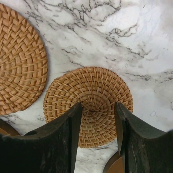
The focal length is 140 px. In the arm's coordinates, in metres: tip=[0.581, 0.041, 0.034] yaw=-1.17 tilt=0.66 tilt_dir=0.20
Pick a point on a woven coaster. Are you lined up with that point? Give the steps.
Woven coaster: pixel (87, 93)
Spot straight below the gripper: (97, 103)
Gap right in the picture ≈ -0.009 m
Gap up in the picture ≈ 0.012 m
Picture right, in the arm's axes = (cos(yaw), sin(yaw)) = (cos(-1.17), sin(-1.17)) = (0.390, -0.921)
Picture up, in the arm's axes = (-sin(yaw), cos(yaw)) = (0.921, 0.390)
Move = gap right × picture right + gap up × picture up = -0.009 × (0.390, -0.921) + 0.012 × (0.921, 0.390) = (0.008, 0.013) m
Target = tip + move = (0.581, 0.041) + (0.008, 0.013) = (0.589, 0.054) m
Distance to move = √(0.008² + 0.013²) = 0.015 m
Lined up (within 0.02 m)? 0.015 < 0.02, so yes
